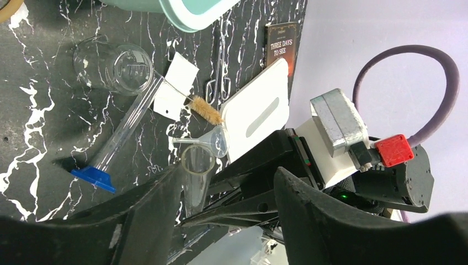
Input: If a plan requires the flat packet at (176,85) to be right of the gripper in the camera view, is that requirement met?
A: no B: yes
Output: A
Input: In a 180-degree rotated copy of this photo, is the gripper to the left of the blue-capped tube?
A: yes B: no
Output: A
